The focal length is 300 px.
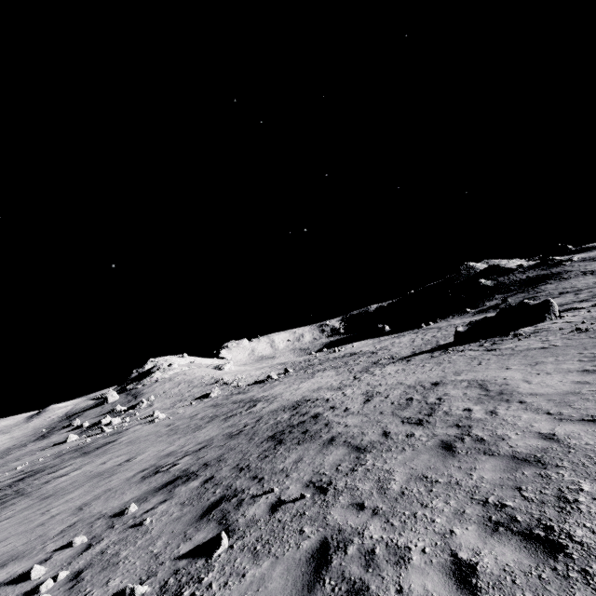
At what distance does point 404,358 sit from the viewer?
31719 mm

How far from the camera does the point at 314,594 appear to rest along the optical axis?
376 cm

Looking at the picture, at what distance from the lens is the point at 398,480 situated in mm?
6059

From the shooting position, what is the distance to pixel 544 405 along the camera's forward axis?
7742 mm

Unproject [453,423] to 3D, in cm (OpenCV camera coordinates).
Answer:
(436, 352, 838)

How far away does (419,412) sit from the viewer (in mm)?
10422

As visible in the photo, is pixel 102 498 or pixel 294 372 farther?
pixel 294 372

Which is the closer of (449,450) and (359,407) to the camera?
(449,450)

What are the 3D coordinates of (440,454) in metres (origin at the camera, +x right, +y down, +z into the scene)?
(3.18, 3.49, 6.63)

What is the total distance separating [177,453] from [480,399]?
549 inches

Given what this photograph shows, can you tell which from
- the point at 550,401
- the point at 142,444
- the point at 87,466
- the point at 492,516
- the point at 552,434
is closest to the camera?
the point at 492,516

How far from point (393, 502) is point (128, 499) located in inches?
361

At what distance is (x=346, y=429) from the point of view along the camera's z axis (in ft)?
35.3

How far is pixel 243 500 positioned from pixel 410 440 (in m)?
4.53

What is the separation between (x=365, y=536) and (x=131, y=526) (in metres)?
6.46

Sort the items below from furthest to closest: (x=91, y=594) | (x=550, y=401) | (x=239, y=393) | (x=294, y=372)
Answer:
(x=294, y=372)
(x=239, y=393)
(x=550, y=401)
(x=91, y=594)

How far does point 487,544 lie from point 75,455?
32.9 meters

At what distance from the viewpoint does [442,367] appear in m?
18.3

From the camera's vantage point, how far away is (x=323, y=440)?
10.2m

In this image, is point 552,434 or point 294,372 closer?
point 552,434

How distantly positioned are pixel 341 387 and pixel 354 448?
1363 cm

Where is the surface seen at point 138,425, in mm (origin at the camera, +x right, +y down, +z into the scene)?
(-21036, 16743, 39250)

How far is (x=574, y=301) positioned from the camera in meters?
36.4
